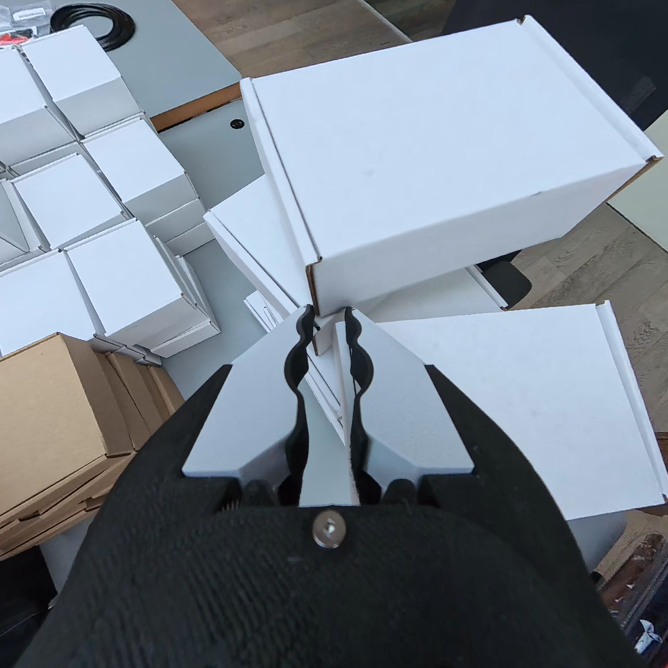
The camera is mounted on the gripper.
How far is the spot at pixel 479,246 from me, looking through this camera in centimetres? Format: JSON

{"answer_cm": 13.9}

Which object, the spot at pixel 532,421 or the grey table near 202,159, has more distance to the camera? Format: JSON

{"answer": "grey table near 202,159"}

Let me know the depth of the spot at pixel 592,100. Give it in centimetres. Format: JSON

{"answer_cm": 13.2}

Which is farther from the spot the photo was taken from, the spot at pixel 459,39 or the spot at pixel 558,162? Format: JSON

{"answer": "spot at pixel 459,39"}

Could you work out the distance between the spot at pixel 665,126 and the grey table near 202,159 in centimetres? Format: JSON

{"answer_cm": 209.0}

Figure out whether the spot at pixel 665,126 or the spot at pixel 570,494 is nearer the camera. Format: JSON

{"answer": "spot at pixel 570,494"}

